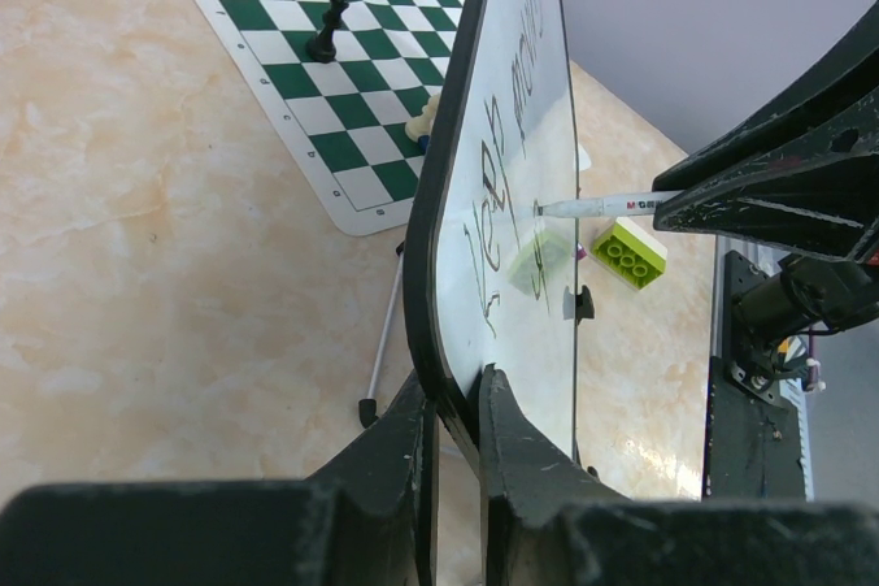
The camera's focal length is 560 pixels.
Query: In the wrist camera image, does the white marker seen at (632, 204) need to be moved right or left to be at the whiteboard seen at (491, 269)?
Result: left
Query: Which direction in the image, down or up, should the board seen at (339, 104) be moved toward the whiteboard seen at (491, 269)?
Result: down
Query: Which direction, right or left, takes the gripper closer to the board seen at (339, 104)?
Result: left
